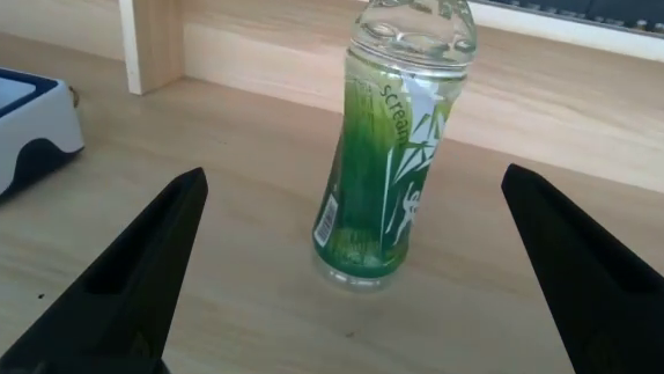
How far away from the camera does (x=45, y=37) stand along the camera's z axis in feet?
1.939

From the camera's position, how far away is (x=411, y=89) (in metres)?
0.189

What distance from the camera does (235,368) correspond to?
200 millimetres

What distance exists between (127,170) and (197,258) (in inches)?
5.58

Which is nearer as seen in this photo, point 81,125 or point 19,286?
point 19,286

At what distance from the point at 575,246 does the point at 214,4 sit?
53.0 centimetres

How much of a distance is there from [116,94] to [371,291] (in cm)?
42.6

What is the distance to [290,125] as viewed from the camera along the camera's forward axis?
48.6 cm

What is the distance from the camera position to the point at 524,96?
0.470m

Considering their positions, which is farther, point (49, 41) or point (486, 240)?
point (49, 41)

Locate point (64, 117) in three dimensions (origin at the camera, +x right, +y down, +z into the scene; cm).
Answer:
(-23.2, -6.0, 32.2)

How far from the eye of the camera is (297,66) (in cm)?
51.5

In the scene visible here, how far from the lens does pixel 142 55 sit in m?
0.477

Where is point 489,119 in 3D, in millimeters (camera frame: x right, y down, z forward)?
(207, -88, 492)

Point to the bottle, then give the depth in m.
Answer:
(392, 173), 0.215 m

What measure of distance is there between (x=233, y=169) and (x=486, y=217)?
26.0cm

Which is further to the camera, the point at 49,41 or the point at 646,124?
the point at 49,41

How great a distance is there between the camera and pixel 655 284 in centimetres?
7.6
